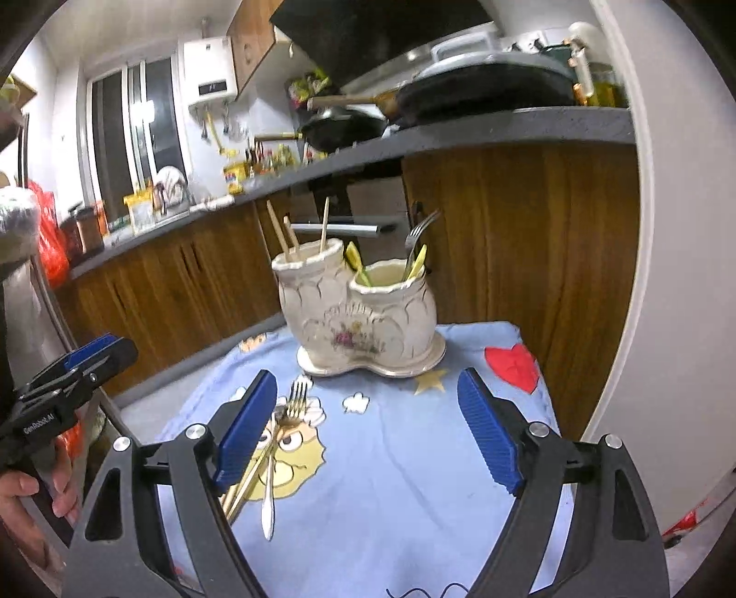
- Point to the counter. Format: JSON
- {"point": [506, 126]}
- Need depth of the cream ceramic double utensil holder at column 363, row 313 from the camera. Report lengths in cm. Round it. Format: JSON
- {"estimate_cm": 28}
